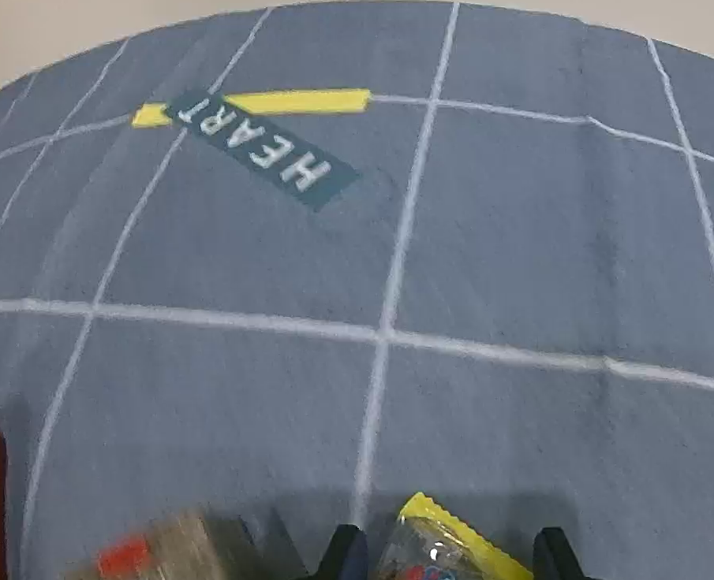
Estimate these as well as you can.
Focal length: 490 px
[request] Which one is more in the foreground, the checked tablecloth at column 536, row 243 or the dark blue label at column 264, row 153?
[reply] The checked tablecloth
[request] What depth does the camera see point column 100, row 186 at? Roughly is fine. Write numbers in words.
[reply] Twenty-three centimetres
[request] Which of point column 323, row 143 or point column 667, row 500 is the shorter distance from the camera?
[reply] Point column 667, row 500
